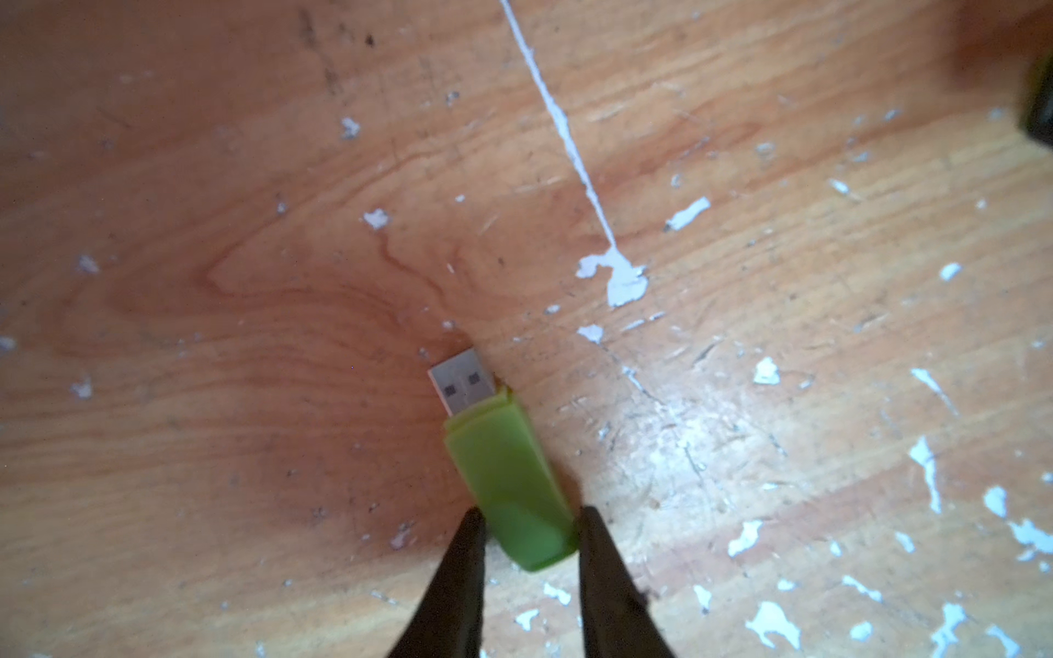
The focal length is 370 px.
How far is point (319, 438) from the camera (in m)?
0.088
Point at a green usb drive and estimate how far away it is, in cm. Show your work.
Location: (491, 444)
Opposite edges: (450, 358), (552, 563)
Span in pixels = sqrt((552 - 450)**2 + (563 - 358)**2) = 229 px
Physical span ~ 5.1 cm
Depth = focal length * physical span / span in pixels = 370 * 5.1 / 229 = 8.2 cm
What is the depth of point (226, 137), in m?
0.075
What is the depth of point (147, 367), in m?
0.082
